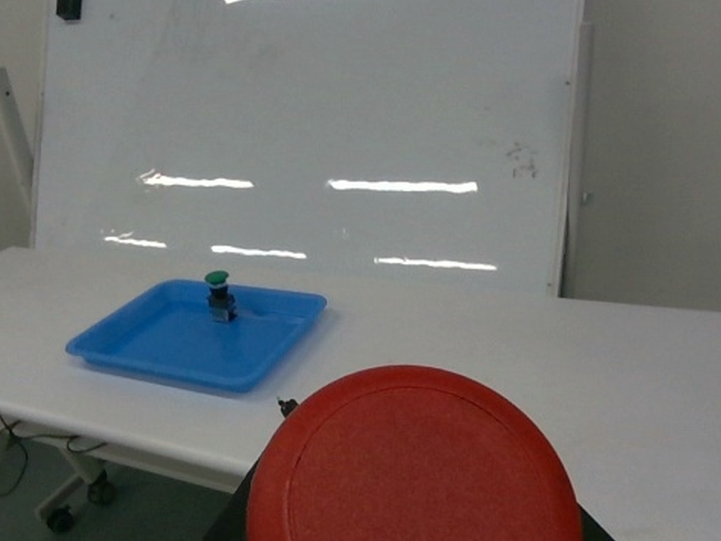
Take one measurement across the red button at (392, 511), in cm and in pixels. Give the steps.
Real size ≈ 3.8 cm
Edge pixels: (248, 511), (578, 511)
Apparent size = 578 − 248 = 330 px
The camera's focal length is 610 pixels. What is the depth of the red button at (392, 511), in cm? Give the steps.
Distance = focal length × real size ÷ apparent size = 610 × 3.8 ÷ 330 = 7.0 cm
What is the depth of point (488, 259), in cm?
102.7
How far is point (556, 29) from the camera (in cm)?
96.6
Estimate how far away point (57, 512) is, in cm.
162.1
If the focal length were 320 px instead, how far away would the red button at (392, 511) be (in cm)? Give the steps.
Distance = focal length × real size ÷ apparent size = 320 × 3.8 ÷ 330 = 3.7 cm
